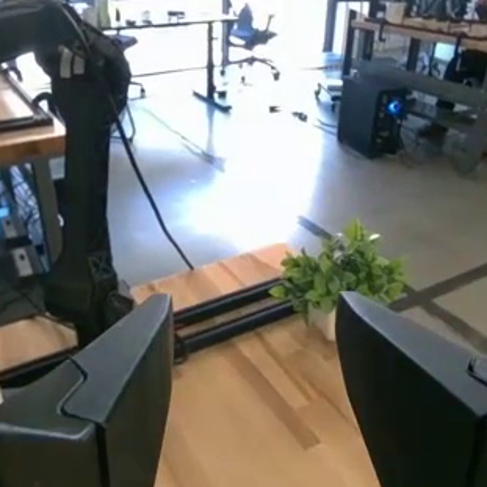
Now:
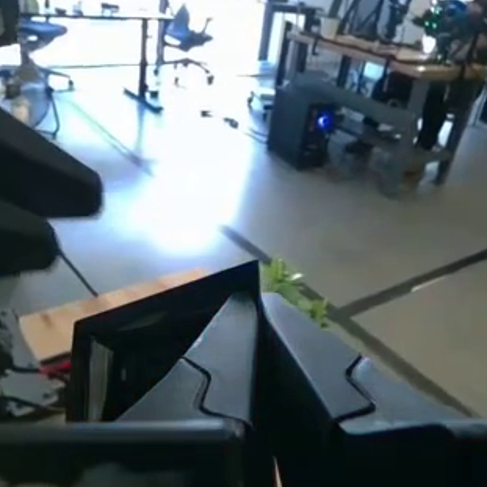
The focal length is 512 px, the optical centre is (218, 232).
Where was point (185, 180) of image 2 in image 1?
[258, 175]
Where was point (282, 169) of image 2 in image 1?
[354, 158]
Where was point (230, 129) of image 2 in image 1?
[300, 122]
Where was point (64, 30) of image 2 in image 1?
[135, 41]
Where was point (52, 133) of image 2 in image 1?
[129, 139]
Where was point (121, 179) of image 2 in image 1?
[195, 177]
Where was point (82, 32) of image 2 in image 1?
[150, 40]
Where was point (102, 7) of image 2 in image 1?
[169, 14]
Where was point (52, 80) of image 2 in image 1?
[125, 89]
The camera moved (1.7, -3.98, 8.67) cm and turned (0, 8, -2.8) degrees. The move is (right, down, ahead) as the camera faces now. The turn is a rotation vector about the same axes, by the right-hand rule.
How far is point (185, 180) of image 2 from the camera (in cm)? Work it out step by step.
Same point in image 1: (258, 175)
Lens distortion: small
Corrected for the turn = (258, 175) rotated by (0, -8, 2.8) degrees = (189, 175)
Disparity in y = 175 − 180 = -5 px, too small to triangulate
Depth by eye ≈ 335.5 cm
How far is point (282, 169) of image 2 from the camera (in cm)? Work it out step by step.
Same point in image 1: (354, 158)
Lens distortion: small
Corrected for the turn = (354, 158) rotated by (0, -8, 2.8) degrees = (283, 165)
Disparity in y = 165 − 169 = -4 px, too small to triangulate
Depth by eye ≈ 368.9 cm
